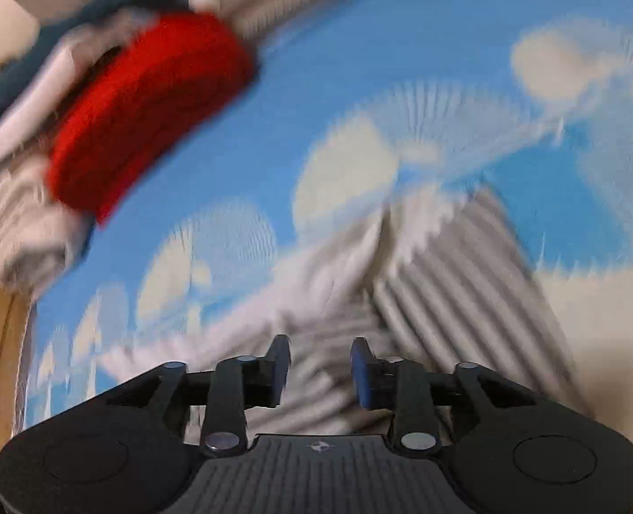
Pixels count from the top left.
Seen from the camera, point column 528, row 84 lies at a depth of 285 mm.
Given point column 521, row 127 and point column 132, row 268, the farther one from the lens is point column 132, row 268.
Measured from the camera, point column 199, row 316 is 386 mm away.
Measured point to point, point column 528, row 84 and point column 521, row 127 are 78 mm apart.
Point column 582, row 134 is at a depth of 228 mm.
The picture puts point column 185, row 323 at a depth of 396 mm.
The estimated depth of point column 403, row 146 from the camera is 342 mm.
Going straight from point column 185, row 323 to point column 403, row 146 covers 337 mm.
